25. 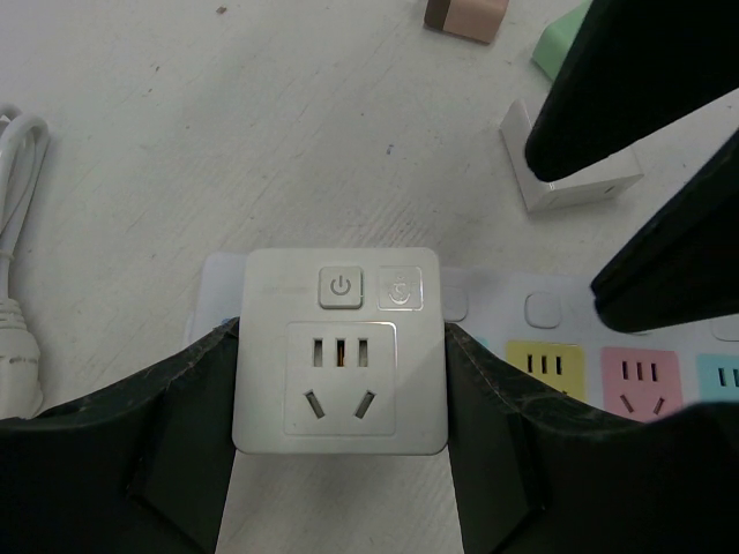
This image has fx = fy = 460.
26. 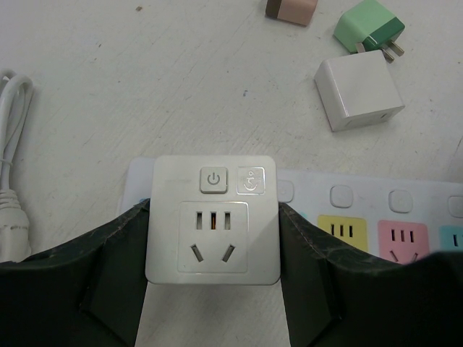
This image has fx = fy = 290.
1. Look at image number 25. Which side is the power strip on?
right
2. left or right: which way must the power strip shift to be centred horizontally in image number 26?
left
